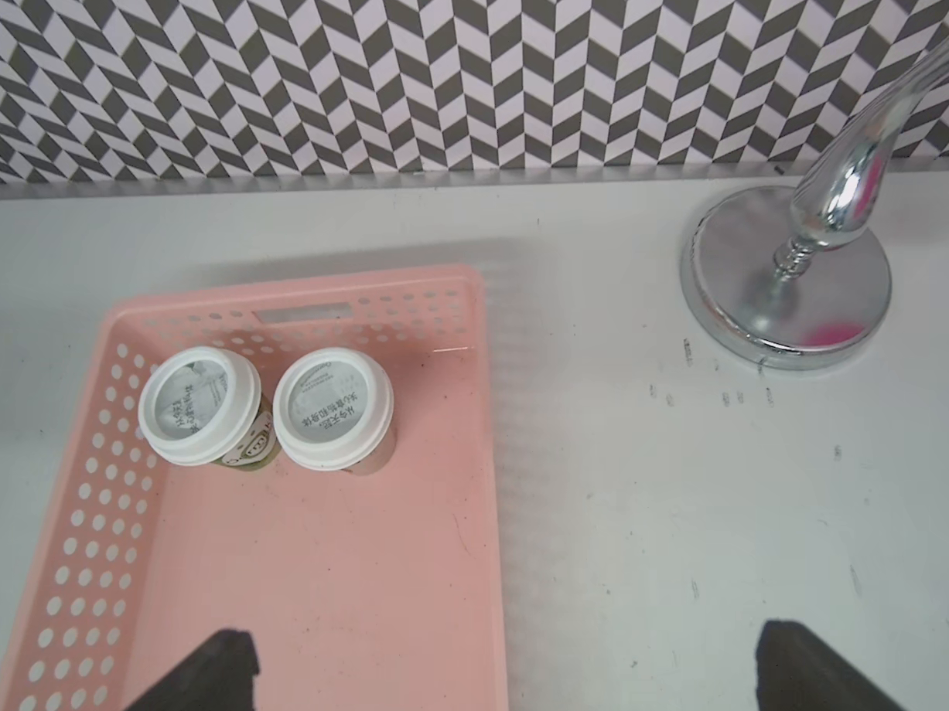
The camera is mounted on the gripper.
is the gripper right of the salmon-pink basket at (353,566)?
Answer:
Yep.
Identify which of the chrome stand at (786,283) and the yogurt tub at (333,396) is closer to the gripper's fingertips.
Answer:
The yogurt tub.
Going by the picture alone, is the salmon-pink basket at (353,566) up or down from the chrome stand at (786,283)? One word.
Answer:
Down.
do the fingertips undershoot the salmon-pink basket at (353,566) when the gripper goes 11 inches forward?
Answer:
Nope.
